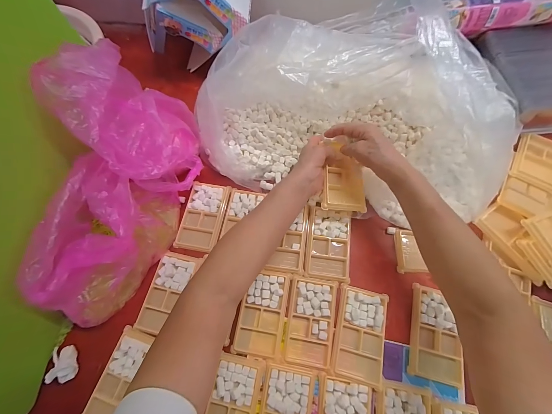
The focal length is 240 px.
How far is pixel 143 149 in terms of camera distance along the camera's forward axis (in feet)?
1.23

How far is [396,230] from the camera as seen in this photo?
0.45 metres

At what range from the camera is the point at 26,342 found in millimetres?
349

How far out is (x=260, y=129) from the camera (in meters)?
0.50

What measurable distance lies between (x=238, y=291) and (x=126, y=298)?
0.25m

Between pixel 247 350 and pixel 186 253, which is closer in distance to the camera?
pixel 247 350

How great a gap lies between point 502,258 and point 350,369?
0.34 metres

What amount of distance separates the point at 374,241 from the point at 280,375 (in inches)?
10.93

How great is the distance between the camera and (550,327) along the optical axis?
382mm

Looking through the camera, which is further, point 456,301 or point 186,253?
point 186,253

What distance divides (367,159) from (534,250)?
0.32 metres

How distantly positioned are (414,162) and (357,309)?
0.974 ft

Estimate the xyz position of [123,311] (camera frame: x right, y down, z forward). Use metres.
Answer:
(-0.268, 0.184, 0.425)

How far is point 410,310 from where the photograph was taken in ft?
1.35

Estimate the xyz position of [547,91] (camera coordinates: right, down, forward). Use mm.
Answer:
(573, -243, 511)

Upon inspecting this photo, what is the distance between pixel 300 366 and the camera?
0.39 meters

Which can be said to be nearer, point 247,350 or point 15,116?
point 15,116

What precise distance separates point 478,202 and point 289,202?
0.36 m

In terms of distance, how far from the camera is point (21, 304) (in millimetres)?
328

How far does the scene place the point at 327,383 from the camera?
1.217 feet

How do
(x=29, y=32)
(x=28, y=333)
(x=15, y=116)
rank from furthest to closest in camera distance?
(x=28, y=333) > (x=29, y=32) > (x=15, y=116)

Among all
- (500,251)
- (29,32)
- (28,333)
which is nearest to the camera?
(29,32)

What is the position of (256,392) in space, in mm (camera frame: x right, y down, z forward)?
(-30, 286, 374)
